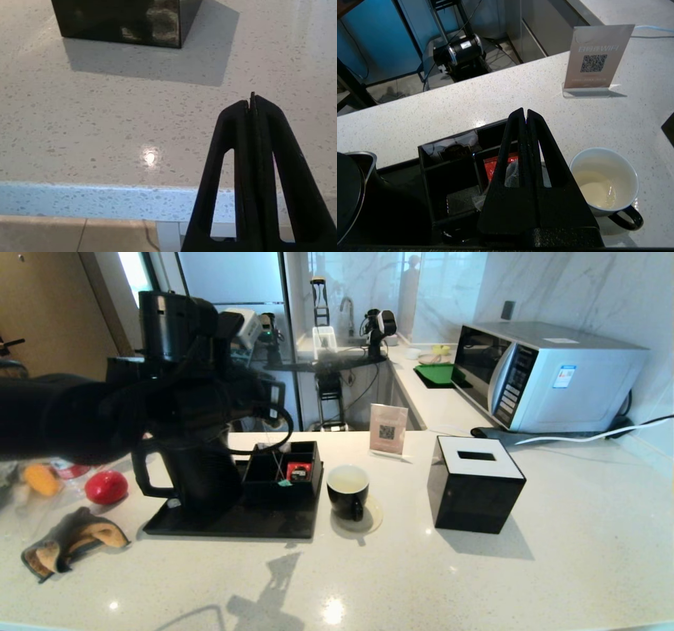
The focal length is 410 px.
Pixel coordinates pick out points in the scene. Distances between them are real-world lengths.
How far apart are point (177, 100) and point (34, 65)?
0.145m

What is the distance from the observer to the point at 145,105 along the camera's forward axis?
334 mm

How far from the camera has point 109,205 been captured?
0.286m

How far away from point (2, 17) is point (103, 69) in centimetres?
16.6

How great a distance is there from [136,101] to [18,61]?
0.132 metres

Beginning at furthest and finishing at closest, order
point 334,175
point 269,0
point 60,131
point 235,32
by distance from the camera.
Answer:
point 269,0, point 235,32, point 60,131, point 334,175

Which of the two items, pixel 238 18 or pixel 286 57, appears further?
pixel 238 18

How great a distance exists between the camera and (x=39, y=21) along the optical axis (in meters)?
0.456

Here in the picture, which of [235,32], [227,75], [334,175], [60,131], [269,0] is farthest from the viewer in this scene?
[269,0]

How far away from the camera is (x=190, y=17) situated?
414 mm

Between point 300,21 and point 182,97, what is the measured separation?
0.176 m

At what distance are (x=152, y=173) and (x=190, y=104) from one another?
0.077m

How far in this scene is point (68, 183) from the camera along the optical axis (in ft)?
0.925

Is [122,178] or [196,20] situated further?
[196,20]

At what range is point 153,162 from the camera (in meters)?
0.288

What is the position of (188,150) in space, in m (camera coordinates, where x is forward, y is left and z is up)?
(0.294, -0.016, -0.018)

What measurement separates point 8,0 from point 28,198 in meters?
0.298

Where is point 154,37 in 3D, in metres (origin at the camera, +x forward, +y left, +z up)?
(0.389, 0.011, 0.083)

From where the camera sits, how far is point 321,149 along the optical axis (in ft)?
0.925

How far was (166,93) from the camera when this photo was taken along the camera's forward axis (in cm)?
34.5

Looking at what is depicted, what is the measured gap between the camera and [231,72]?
36.0cm

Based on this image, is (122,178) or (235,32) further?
(235,32)

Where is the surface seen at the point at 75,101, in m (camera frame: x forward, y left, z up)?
(0.346, 0.074, 0.020)
